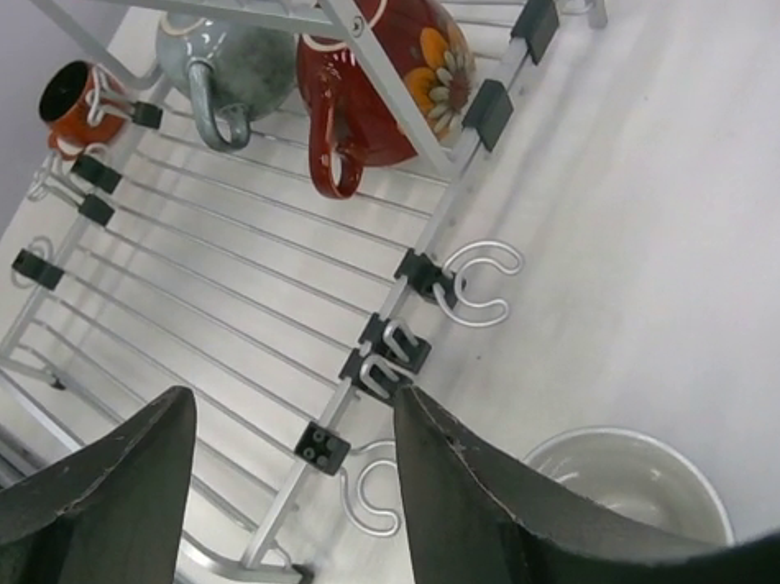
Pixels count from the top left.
How far do I need to slide sideways to line up with the grey mug at [234, 68]? I need it in cm. Roughly is fine.

Close to 5 centimeters left.

To grab the dark red mug at [353, 125], do I steer left or right?

Right.

How far forward until the jaws are level with the grey mug at [234, 68]? I need it in cm. Roughly is fine.

I'd say 33 centimeters.

Tool tip moves 40 centimeters along its heading. Still short of the dark red mug at [353, 125] afterwards? Reply YES or NO.

NO

